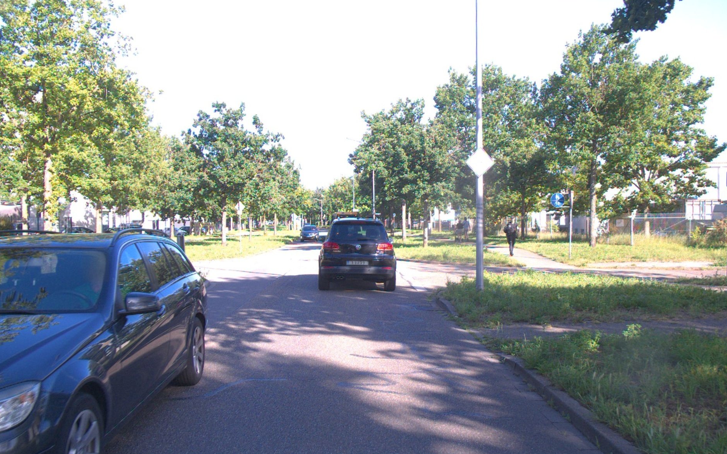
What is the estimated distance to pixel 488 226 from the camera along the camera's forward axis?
65.7 meters

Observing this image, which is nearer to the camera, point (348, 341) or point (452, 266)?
point (348, 341)

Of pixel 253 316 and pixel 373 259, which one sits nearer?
pixel 253 316

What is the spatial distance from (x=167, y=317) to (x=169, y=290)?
0.65 feet

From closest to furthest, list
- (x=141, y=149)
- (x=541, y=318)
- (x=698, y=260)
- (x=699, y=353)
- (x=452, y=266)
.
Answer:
(x=699, y=353), (x=541, y=318), (x=452, y=266), (x=698, y=260), (x=141, y=149)

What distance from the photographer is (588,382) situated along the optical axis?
550 cm

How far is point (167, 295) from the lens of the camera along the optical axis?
4838 mm

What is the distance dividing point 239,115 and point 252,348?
3470cm

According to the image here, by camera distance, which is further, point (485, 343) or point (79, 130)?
point (79, 130)

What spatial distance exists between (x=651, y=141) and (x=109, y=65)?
937 inches

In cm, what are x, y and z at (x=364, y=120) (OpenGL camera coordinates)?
(10, 759, -4687)

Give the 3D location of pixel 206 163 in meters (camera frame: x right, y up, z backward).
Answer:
(-10.32, 4.00, -41.33)

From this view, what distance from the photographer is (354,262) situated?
45.6ft

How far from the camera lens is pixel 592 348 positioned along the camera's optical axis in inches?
276

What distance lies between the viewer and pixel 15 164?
105ft

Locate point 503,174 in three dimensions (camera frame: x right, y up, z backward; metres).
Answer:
(9.75, 3.50, -43.41)

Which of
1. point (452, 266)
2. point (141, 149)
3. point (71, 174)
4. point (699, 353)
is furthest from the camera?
point (141, 149)

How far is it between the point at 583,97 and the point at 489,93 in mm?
26231

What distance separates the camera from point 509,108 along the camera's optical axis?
5228cm

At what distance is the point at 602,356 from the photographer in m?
6.27

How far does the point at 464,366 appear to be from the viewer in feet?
23.0

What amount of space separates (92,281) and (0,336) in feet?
10.4

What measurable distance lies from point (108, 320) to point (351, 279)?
33.1 feet
